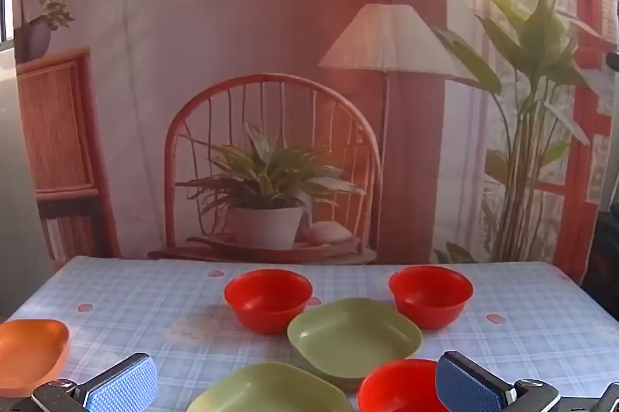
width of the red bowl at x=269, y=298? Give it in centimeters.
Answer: 10.7
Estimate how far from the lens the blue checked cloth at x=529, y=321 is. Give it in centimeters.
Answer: 55.9
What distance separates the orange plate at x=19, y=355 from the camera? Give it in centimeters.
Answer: 50.0
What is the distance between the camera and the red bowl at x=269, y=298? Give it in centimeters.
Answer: 61.3
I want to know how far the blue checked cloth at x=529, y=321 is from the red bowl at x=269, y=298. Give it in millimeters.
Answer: 382
